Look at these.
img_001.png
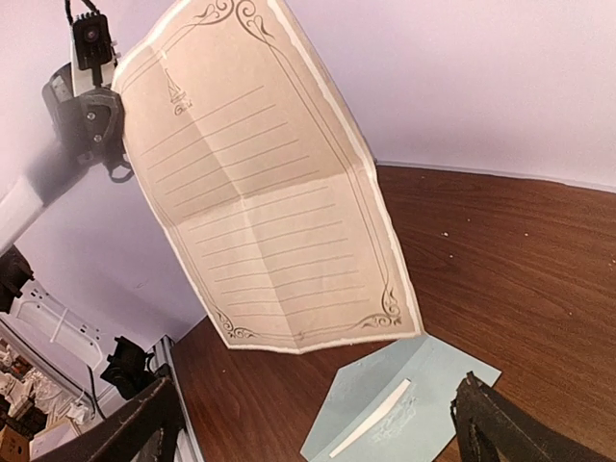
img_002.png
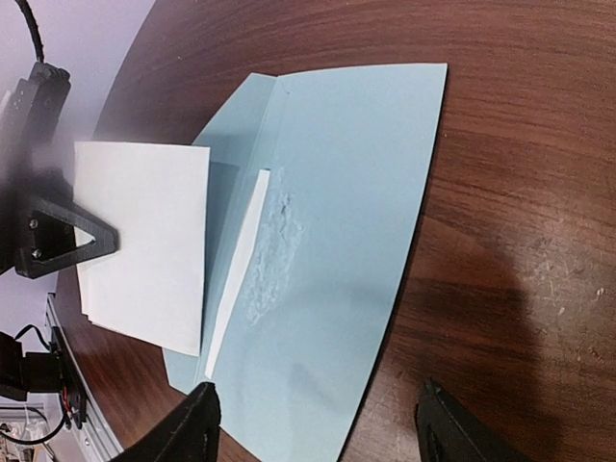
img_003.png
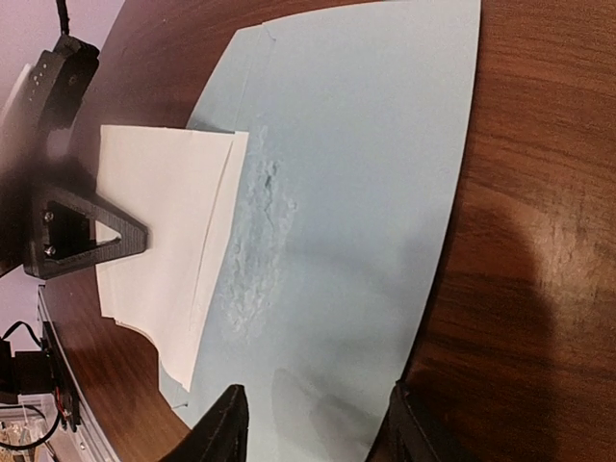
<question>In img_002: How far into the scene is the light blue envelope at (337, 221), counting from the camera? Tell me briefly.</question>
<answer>15.0 centimeters.</answer>
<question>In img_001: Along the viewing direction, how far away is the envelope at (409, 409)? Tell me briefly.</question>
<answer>Close to 31.8 centimeters.</answer>
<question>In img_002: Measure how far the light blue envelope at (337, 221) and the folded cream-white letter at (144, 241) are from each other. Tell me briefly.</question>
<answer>Somewhere around 11.8 centimeters.</answer>
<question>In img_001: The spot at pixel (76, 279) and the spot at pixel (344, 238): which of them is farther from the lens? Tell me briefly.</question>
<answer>Looks like the spot at pixel (76, 279).</answer>
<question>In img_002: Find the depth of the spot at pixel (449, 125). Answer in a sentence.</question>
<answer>I'd estimate 12.9 centimeters.</answer>
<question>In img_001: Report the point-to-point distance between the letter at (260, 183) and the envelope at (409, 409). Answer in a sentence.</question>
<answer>That's roughly 29.5 centimeters.</answer>
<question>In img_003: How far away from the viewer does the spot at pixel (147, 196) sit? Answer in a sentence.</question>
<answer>The depth is 16.1 centimeters.</answer>
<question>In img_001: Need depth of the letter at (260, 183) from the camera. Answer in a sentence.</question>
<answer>I'd say 20.1 centimeters.</answer>
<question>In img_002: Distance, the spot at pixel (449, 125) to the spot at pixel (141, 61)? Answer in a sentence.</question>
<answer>I get 46.1 centimeters.</answer>
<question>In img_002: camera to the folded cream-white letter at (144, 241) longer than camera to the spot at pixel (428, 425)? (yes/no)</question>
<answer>Yes.</answer>
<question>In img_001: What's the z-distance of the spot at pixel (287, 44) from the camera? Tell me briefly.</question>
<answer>14.9 centimeters from the camera.</answer>
